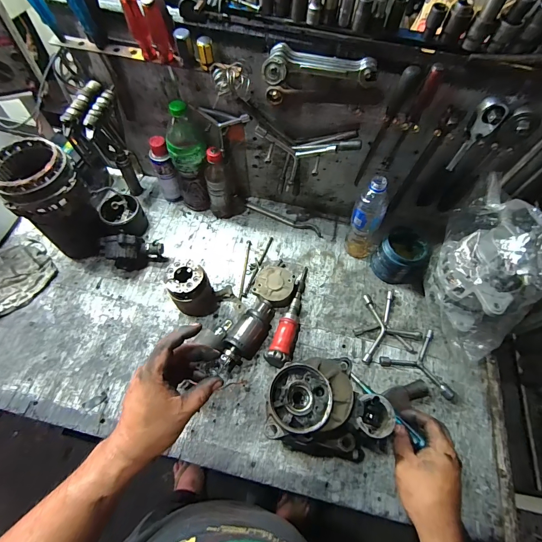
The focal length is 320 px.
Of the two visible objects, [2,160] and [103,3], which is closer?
[103,3]

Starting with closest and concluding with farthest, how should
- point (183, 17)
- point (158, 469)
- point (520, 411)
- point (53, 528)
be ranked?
point (53, 528) → point (183, 17) → point (158, 469) → point (520, 411)

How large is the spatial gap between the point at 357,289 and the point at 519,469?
1311mm

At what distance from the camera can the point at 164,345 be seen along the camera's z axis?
1.261 feet

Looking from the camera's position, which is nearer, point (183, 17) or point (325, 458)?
point (183, 17)

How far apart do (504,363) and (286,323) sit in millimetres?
1433

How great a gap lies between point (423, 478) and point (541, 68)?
55.7 centimetres

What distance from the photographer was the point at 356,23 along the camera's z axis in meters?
0.421

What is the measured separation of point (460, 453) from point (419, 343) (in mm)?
192

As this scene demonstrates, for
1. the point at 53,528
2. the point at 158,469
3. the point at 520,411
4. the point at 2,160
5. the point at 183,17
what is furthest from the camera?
the point at 520,411

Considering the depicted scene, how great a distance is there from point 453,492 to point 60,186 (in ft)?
2.451

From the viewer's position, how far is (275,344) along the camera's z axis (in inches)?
24.24

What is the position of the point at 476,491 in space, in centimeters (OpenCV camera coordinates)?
(34.3, 36.6, 55.5)

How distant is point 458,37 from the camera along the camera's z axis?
41.6 cm

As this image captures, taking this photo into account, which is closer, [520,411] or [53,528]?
[53,528]

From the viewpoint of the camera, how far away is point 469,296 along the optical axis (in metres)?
0.564

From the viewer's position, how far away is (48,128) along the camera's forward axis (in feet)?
2.337

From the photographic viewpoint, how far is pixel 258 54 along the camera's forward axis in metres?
0.496

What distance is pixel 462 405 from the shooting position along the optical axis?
0.610 meters

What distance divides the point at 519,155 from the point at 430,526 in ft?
1.844

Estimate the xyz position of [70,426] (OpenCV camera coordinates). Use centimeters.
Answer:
(-34.9, 26.8, 57.4)

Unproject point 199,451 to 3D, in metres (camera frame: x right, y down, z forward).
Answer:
(-0.122, 0.305, 0.562)

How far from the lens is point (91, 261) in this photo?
724 mm
